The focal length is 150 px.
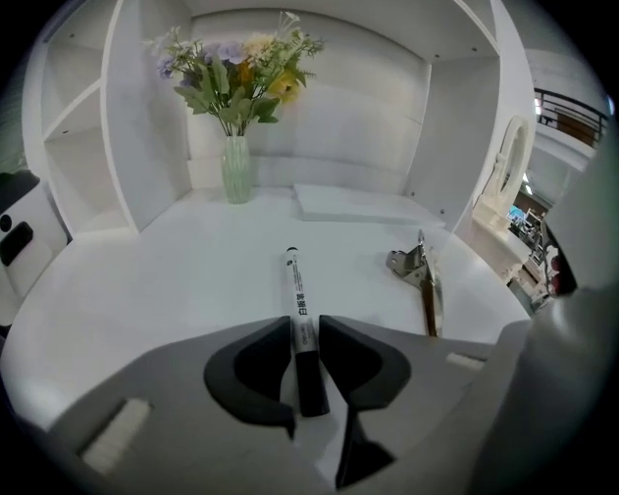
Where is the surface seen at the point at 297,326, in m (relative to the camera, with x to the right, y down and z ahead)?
(-0.009, 0.060, 0.103)

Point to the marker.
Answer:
[301,309]

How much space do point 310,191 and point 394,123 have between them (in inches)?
13.94

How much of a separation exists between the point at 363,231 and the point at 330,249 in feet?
0.278

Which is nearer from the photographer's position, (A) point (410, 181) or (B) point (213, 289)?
(B) point (213, 289)

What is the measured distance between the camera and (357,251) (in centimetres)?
19.8

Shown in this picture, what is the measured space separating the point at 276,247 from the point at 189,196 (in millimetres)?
301

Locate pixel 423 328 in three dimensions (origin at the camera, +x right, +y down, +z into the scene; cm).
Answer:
(11.1, 8.0, 11.5)

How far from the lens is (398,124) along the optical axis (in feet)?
1.106

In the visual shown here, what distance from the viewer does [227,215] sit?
238 millimetres

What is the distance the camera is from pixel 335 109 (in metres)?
0.300

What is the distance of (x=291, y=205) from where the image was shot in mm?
295

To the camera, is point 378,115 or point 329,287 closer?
point 329,287

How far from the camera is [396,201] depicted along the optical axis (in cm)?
39.7

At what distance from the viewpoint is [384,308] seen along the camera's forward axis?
13.2 cm

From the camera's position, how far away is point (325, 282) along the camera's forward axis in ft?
0.494

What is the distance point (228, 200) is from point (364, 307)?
30.7 centimetres

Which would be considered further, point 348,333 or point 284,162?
point 284,162
